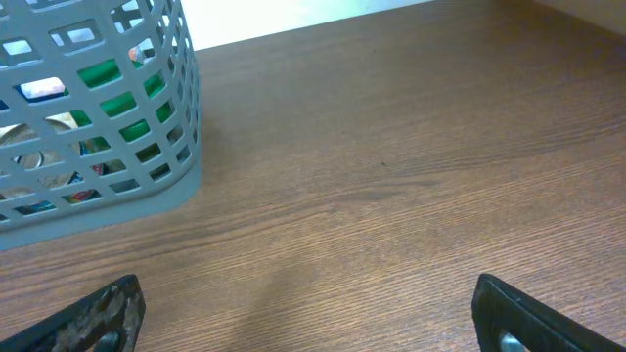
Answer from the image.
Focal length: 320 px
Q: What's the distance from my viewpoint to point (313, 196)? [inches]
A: 11.7
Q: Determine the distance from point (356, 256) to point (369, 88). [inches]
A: 9.7
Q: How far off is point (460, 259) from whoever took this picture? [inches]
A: 9.4
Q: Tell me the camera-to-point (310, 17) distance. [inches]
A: 22.5
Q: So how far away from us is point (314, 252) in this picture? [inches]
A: 10.0
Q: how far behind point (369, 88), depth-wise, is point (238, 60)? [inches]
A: 3.9
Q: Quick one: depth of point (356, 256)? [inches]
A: 9.8
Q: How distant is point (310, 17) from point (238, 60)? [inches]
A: 6.5
